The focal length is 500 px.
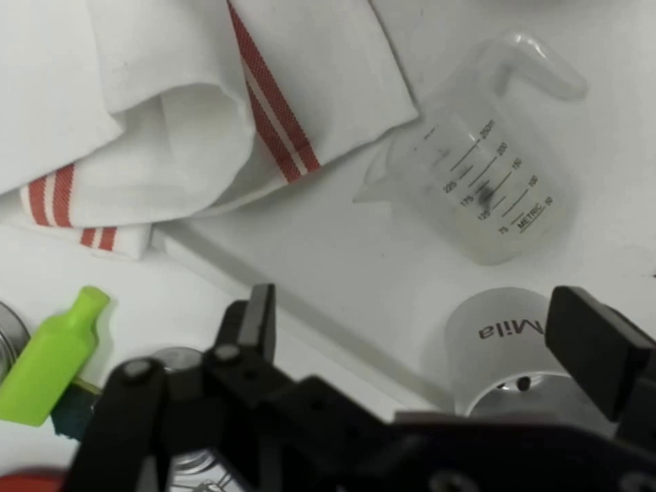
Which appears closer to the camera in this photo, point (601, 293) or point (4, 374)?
point (601, 293)

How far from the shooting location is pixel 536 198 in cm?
25.3

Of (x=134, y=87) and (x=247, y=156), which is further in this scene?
(x=247, y=156)

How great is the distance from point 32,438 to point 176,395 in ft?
1.46

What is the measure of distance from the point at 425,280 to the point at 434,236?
3.3cm

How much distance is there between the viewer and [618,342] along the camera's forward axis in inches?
5.07

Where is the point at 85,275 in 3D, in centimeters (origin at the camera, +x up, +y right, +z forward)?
(-2.3, -18.9, 38.6)

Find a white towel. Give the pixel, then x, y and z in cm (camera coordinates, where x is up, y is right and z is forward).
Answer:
[163,123], at (7.3, -9.8, 29.5)

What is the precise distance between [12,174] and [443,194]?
9.77 inches

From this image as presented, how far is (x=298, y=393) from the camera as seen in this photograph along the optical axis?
9.5cm

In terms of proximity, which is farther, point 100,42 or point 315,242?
point 315,242

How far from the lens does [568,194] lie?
31.6 centimetres

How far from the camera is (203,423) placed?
111 millimetres

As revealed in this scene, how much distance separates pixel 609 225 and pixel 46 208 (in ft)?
1.13

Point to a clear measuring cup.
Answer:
[486,177]

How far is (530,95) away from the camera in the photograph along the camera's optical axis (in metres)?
0.30

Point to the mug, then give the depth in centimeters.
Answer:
(496,348), 28.3 centimeters

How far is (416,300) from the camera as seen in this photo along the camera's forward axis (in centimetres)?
35.4

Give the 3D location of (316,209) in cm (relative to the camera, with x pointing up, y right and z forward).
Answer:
(2.5, -0.8, 34.0)

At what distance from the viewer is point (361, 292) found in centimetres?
35.7
